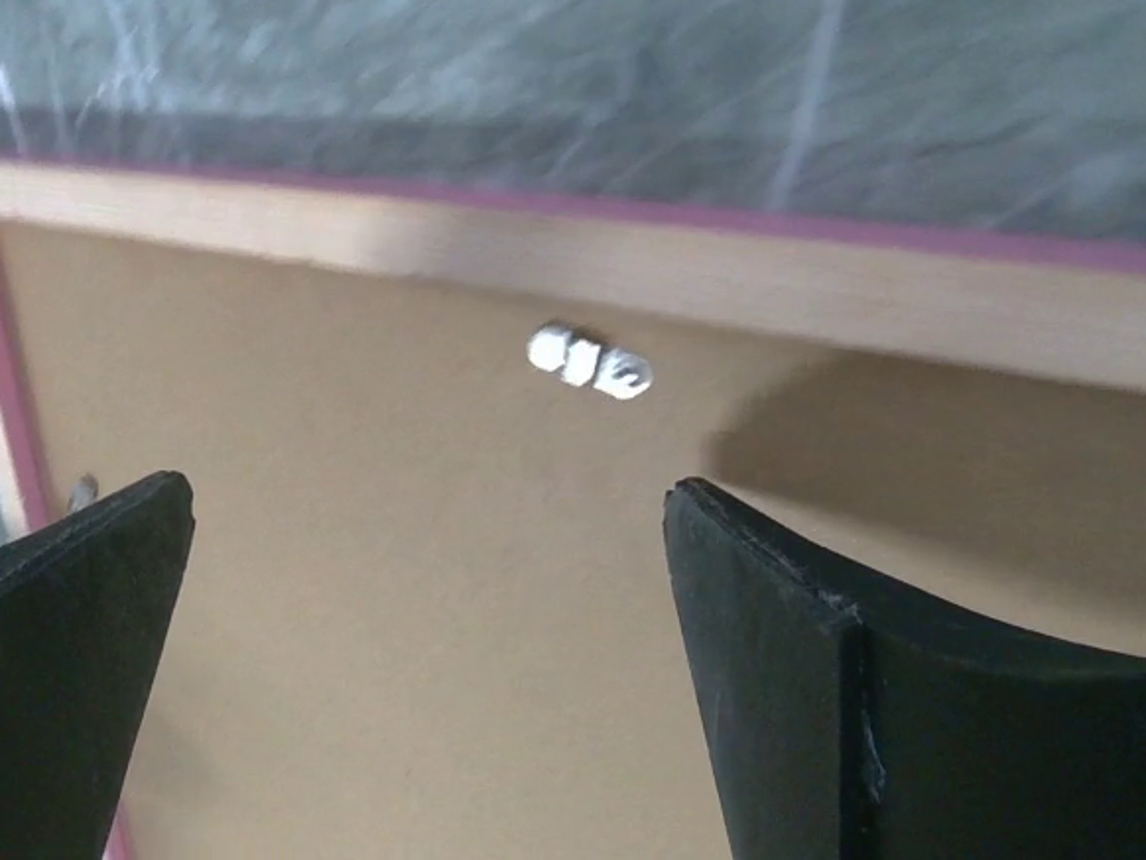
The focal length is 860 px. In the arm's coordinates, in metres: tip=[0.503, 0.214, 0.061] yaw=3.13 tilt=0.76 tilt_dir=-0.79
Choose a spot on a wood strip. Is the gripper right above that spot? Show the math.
Wood strip: pixel (1143, 333)
Going straight down, the gripper lands at: (552, 408)
Offset right in the image ≈ 0.095 m
Offset up in the image ≈ 0.037 m
Image right, in the arm's axes = (cos(yaw), sin(yaw)) = (cos(3.13), sin(3.13)) = (-1.000, 0.012)
Image up, in the arm's axes = (-sin(yaw), cos(yaw)) = (-0.012, -1.000)
Move = offset right · image right + offset up · image up = 0.095 · (-1.000, 0.012) + 0.037 · (-0.012, -1.000) = (-0.095, -0.036) m
New position = tip + move = (0.503, 0.214) + (-0.095, -0.036) = (0.408, 0.178) m
Length of the move = √((-0.095)² + (-0.036)²) = 0.102 m
Lined up (within 0.02 m)? 0.102 ≥ 0.02, so no
